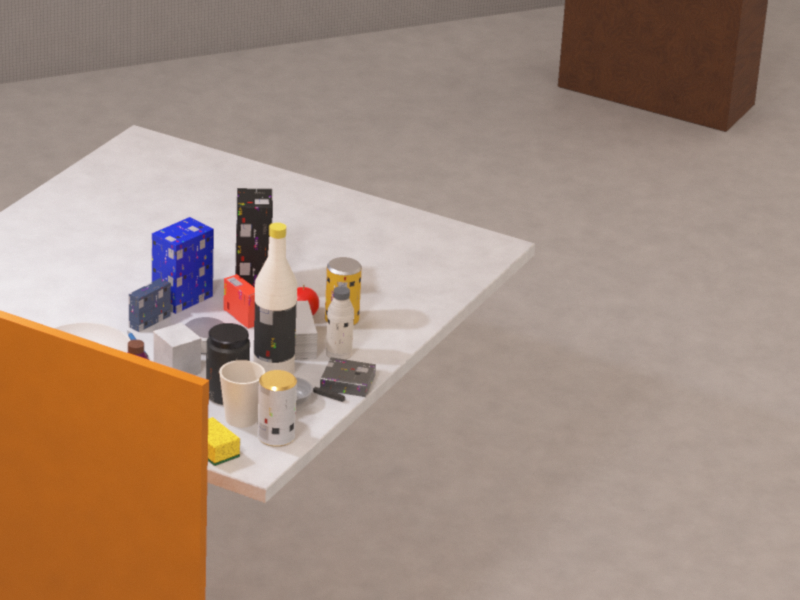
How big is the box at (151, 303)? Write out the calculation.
True span ~ 9.1 cm
Edge pixels: (129, 315), (170, 294)
Apparent span = sqrt((170 - 129)**2 + (315 - 294)**2) = 46 px
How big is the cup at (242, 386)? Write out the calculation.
True span ~ 11.9 cm
Edge pixels: (242, 360), (242, 427)
Apparent span = 427 - 360 = 67 px
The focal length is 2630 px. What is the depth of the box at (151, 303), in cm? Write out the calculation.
Distance from the camera = focal length * true span / apparent span = 2630 * 9.1 / 46 = 520.3 cm
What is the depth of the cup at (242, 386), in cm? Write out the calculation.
Distance from the camera = focal length * true span / apparent span = 2630 * 11.9 / 67 = 467.1 cm
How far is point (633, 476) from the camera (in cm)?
601.0
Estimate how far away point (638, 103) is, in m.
7.705
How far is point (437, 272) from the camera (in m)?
5.192
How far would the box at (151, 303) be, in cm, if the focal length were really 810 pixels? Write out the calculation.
Distance from the camera = focal length * true span / apparent span = 810 * 9.1 / 46 = 160.2 cm
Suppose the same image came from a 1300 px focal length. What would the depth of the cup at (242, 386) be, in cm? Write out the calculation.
Distance from the camera = focal length * true span / apparent span = 1300 * 11.9 / 67 = 230.9 cm
